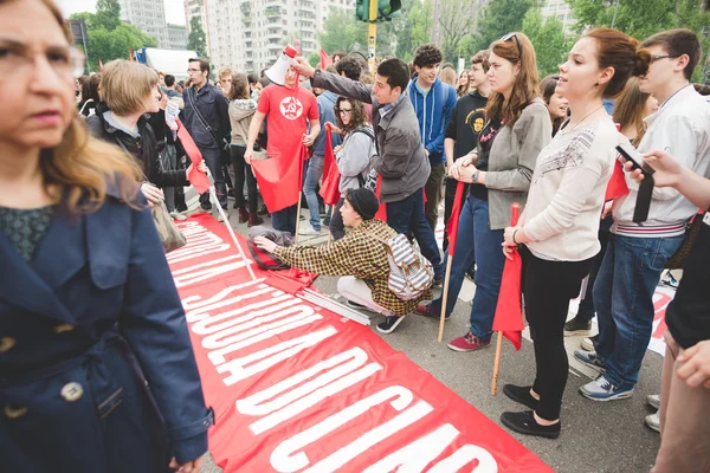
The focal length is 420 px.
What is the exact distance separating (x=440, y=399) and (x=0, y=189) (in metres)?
2.55

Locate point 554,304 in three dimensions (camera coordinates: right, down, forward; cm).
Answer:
(106, 36, 222)

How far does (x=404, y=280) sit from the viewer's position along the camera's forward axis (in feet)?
11.0

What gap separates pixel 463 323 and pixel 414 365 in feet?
2.81

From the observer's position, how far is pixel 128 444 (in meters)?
1.13

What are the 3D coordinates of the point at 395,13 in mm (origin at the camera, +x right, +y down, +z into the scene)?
(656, -3585, 6734)

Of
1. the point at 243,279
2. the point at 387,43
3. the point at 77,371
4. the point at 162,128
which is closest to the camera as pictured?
the point at 77,371

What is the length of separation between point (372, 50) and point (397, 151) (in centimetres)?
511

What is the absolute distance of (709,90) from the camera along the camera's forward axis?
131 inches

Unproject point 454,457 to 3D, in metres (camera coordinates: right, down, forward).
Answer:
(0.55, 1.22, 2.31)

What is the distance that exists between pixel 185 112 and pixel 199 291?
11.1ft

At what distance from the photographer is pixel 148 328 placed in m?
1.13

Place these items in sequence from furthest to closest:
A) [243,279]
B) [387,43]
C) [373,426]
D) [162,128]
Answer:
[387,43], [162,128], [243,279], [373,426]

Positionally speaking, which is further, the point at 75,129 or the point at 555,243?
the point at 555,243

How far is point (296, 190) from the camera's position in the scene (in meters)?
5.31

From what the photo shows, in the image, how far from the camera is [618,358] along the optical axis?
270 cm

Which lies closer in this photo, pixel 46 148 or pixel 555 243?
pixel 46 148

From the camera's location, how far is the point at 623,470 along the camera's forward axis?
7.38ft

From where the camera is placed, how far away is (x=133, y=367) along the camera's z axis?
3.74 ft

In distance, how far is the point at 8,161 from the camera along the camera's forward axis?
92 cm

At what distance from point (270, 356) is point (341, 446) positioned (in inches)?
41.1

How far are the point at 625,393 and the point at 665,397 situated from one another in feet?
3.75

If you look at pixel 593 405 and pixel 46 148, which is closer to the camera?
pixel 46 148
